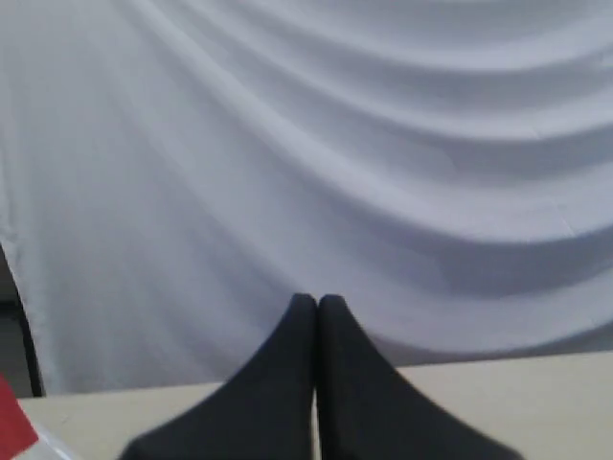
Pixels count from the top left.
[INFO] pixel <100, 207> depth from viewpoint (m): 1.29
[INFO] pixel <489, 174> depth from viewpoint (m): 1.19
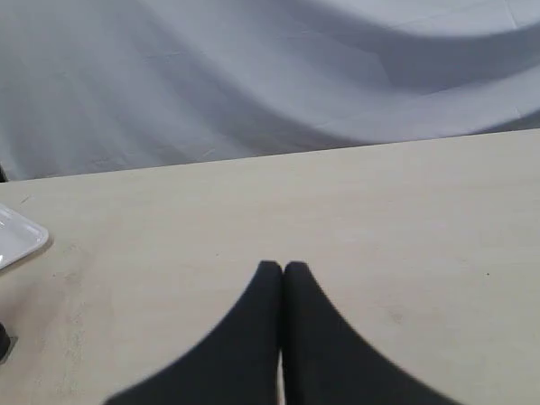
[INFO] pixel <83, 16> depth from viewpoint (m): 1.13
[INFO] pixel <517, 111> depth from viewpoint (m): 1.22
